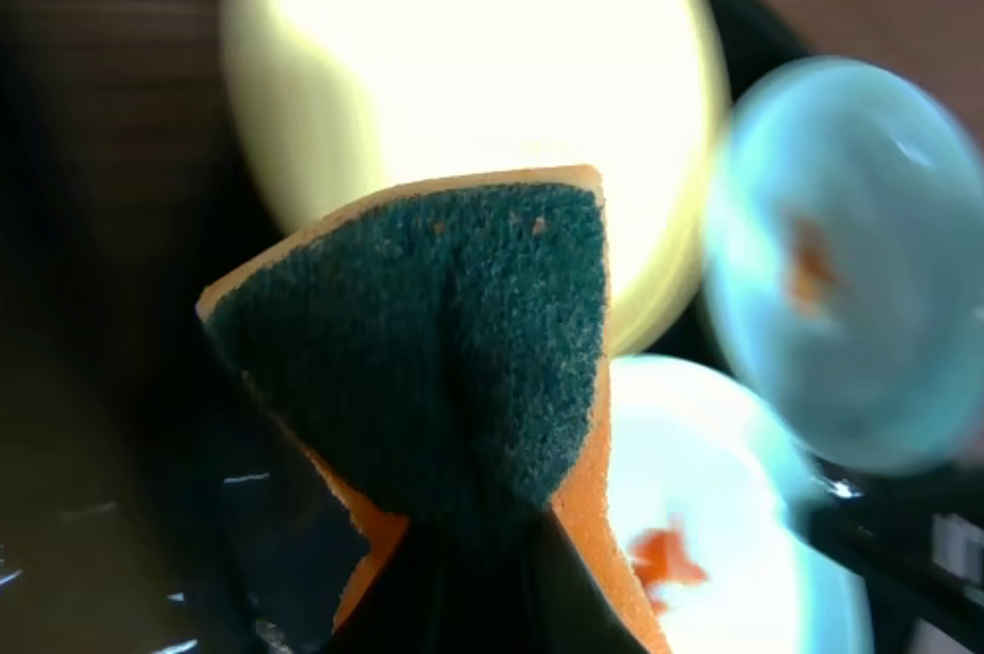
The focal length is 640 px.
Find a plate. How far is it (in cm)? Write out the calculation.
Position in the image: (860, 241)
Opposite edges: (830, 459), (882, 70)
Size in the image = sqrt((882 - 830)**2 + (459 - 70)**2) = 392 px
Real size ~ 18.7 cm
Depth = focal length * real size / size in the image = 640 * 18.7 / 392 = 30.5 cm
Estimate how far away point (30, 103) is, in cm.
16.6
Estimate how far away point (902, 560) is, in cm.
23.3
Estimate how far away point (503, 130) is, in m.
0.23
